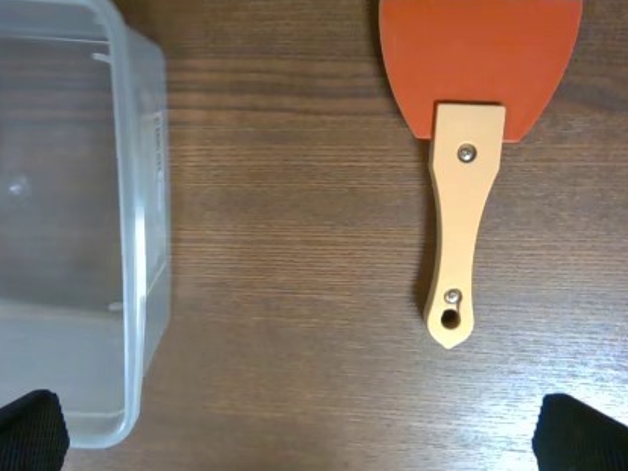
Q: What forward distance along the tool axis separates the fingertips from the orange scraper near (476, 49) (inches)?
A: Approximately 7.6in
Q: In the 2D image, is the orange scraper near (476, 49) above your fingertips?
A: Yes
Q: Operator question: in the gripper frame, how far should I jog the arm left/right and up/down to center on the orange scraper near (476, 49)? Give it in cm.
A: Right 9.0cm; up 5.4cm
